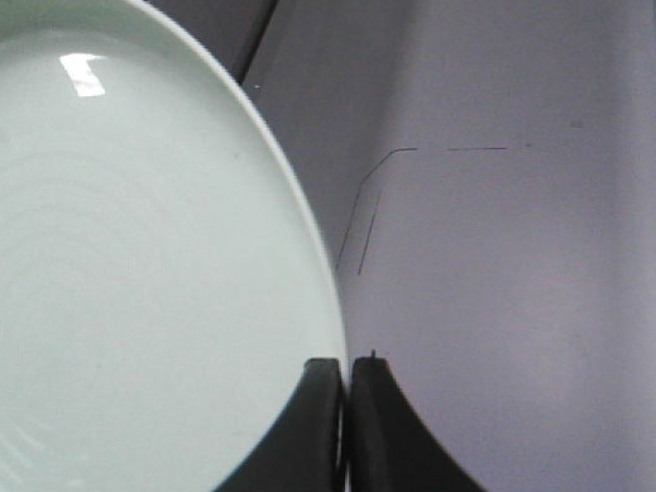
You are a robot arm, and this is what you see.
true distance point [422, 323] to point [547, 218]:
36.3 centimeters
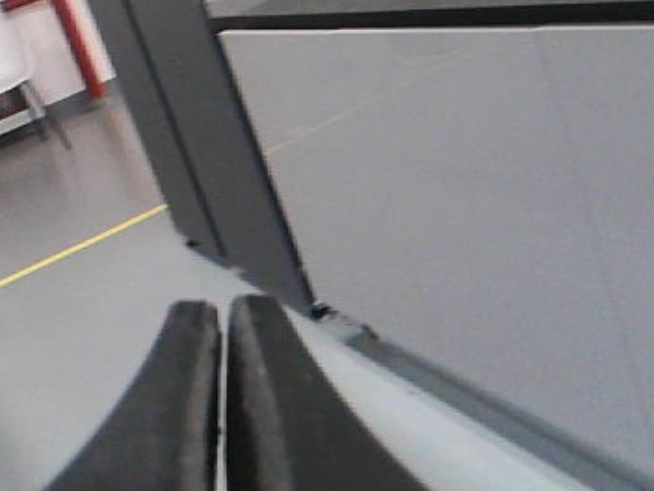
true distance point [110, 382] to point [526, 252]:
119.8 centimeters
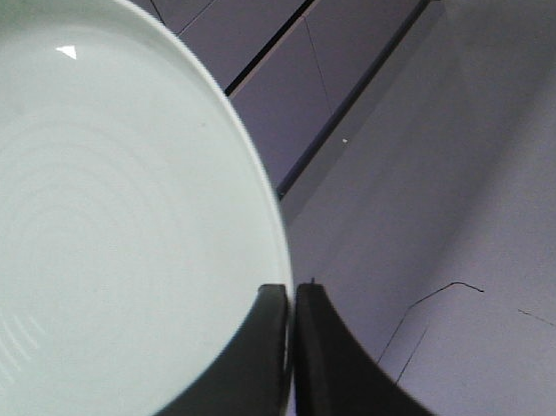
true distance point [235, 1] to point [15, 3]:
95.8 centimeters
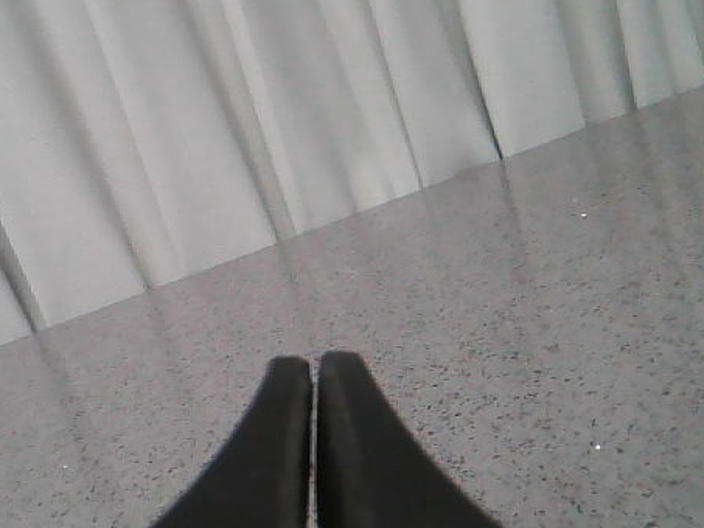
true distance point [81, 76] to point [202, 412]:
41.1 centimeters
